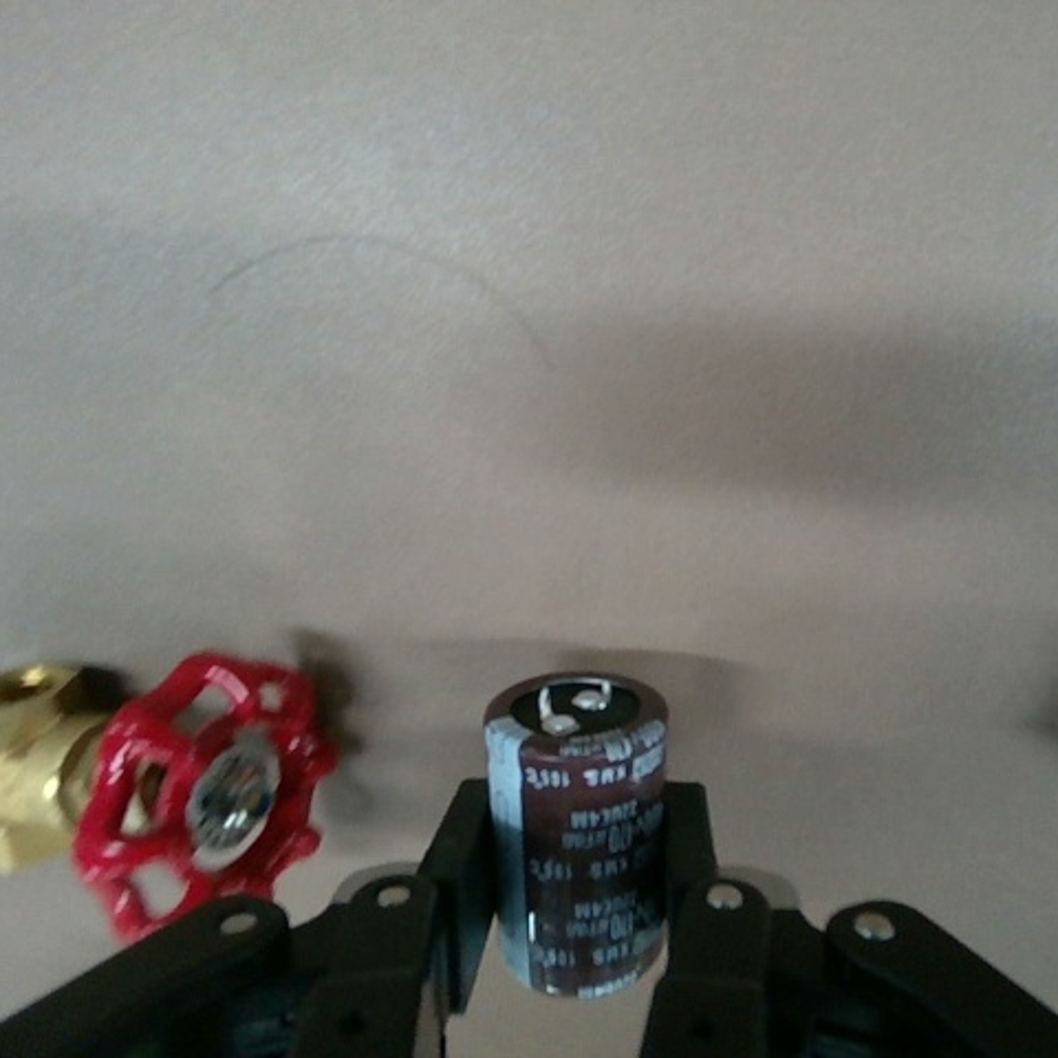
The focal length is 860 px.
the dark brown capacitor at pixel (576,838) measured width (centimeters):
2.7
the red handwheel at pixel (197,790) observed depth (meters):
0.143
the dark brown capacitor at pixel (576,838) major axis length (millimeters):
51
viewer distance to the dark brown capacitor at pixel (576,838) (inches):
5.1
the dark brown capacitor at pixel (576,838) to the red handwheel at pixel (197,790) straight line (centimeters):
6.6
